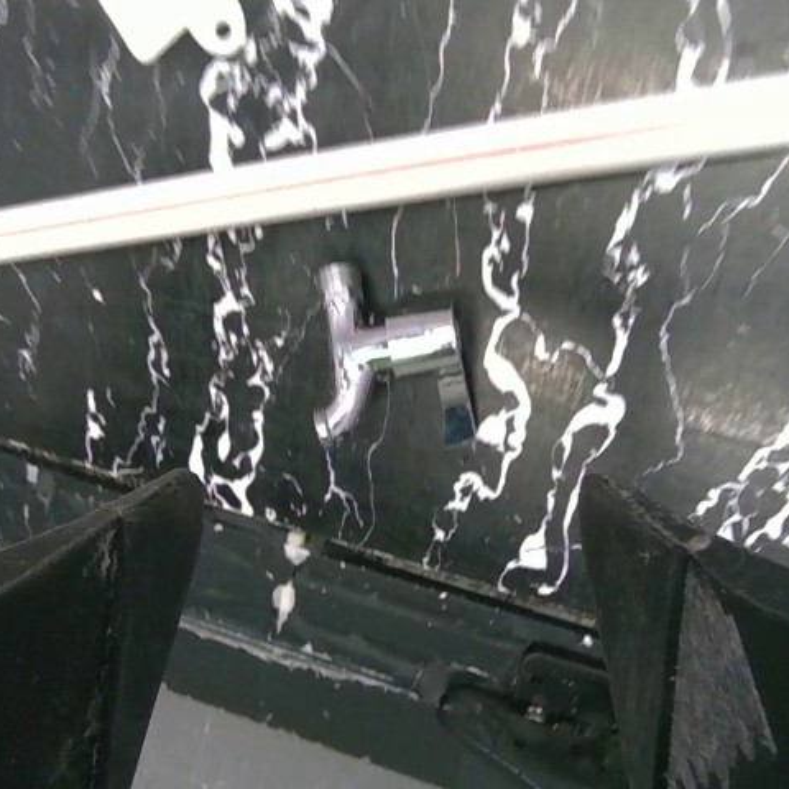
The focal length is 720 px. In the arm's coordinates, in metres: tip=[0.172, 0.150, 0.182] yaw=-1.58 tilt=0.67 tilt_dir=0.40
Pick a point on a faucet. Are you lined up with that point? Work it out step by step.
Faucet: pixel (406, 346)
Where the gripper would land, going straight down: (520, 340)
Error right in the image ≈ -0.041 m
Error up in the image ≈ 0.001 m
Image right, in the arm's axes = (cos(yaw), sin(yaw)) = (cos(-1.58), sin(-1.58)) = (-0.009, -1.000)
Image up, in the arm's axes = (-sin(yaw), cos(yaw)) = (1.000, -0.009)
Move = error right × image right + error up × image up = -0.041 × (-0.009, -1.000) + 0.001 × (1.000, -0.009) = (0.001, 0.041) m
Target = tip + move = (0.172, 0.150) + (0.001, 0.041) = (0.173, 0.191) m
Distance to move = √(0.001² + 0.041²) = 0.041 m
Lined up (within 0.02 m)? 0.041 ≥ 0.02, so no
